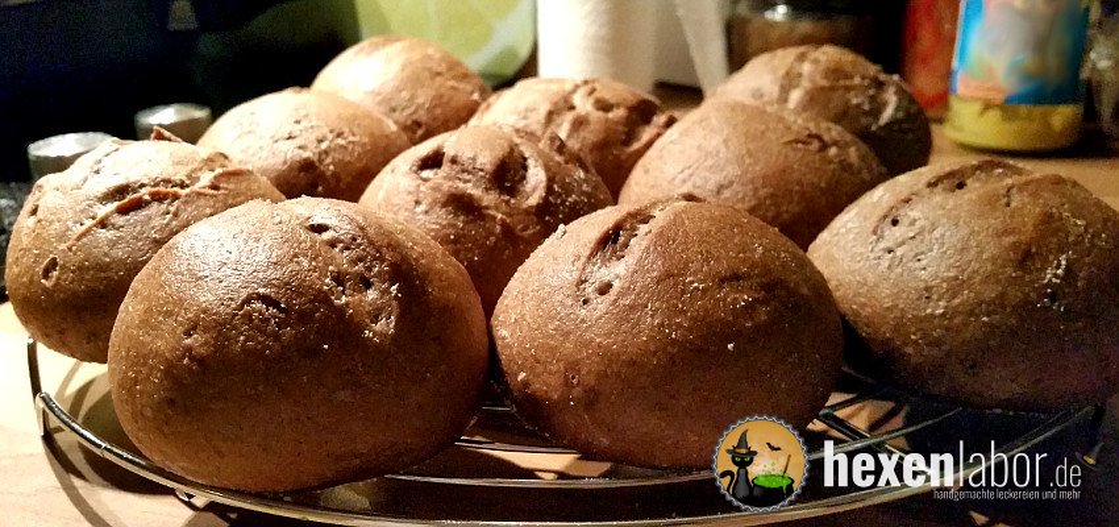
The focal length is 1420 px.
From the lens, the round bread bun @ [296, 348] is about 34.4 cm away.
From the lens, point [565, 311] is about 36.7 cm away.
From the lens, point [890, 216] is about 40.6 cm away.
